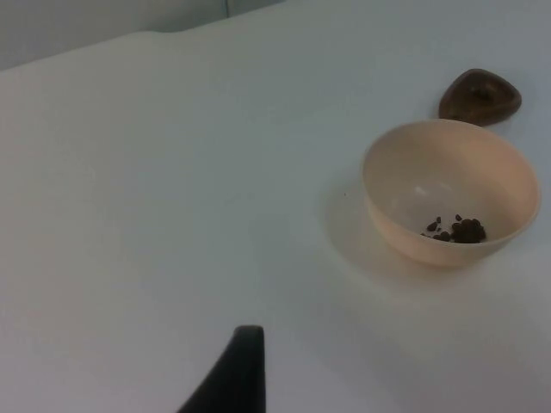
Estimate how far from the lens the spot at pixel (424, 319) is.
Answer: approximately 44 centimeters
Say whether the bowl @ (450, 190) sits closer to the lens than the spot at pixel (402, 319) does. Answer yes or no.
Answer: no
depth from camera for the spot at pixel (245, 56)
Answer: approximately 68 centimeters
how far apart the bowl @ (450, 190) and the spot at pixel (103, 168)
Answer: approximately 35 centimeters
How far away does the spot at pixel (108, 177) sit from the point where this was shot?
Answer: approximately 54 centimeters
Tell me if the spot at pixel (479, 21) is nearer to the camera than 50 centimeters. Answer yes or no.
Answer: no
